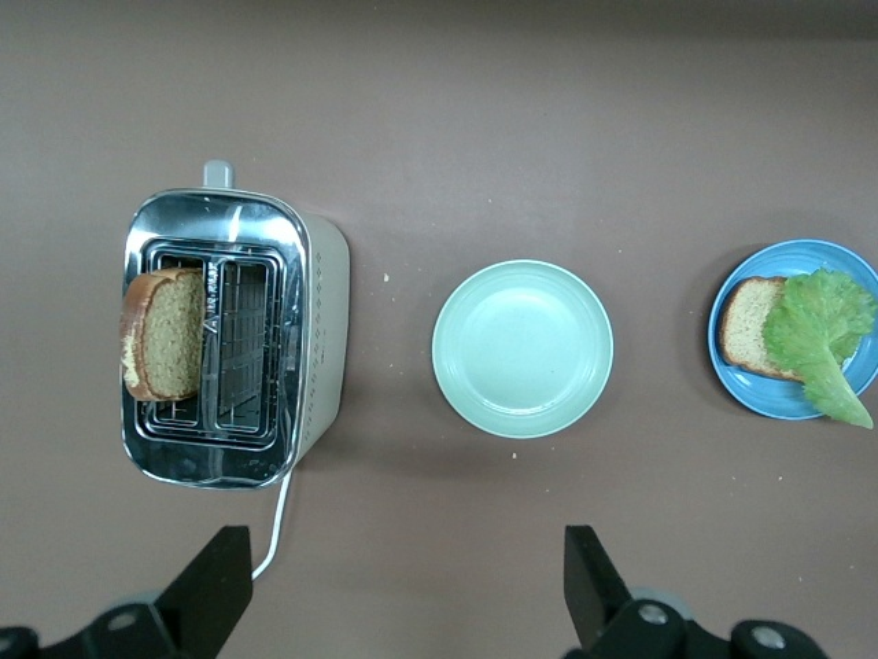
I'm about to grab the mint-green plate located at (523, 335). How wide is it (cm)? 19.8 centimeters or so.
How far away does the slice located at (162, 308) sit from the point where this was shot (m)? I'd say 0.402 meters.
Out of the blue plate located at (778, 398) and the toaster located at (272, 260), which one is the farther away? It's the blue plate.
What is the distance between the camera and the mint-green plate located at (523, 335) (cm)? Close to 59.9 centimeters.
